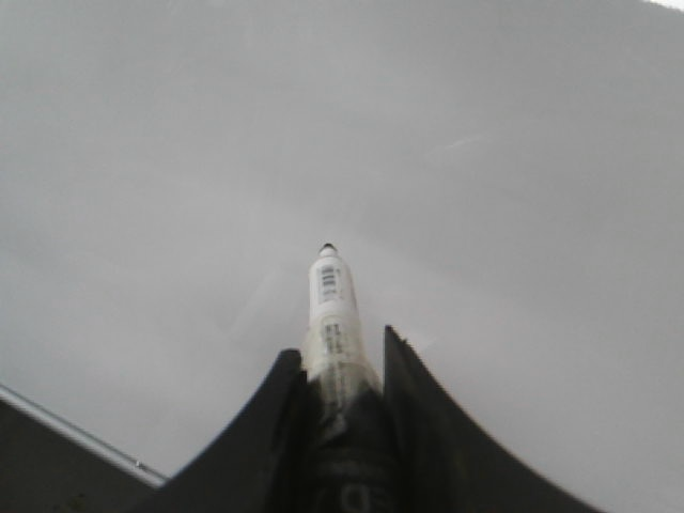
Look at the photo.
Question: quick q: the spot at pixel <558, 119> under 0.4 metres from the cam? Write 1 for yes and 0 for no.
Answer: 1

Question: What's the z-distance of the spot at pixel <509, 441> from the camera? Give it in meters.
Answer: 0.287 metres

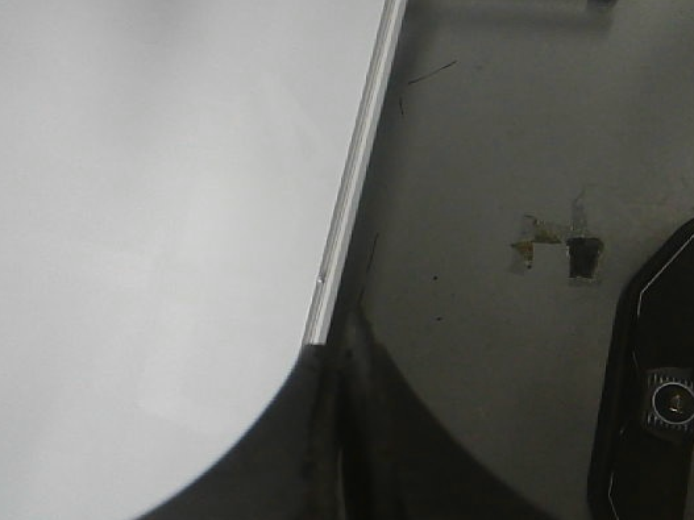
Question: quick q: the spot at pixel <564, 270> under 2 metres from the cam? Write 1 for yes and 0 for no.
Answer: 1

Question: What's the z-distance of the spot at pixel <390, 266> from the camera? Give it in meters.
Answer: 1.055 metres

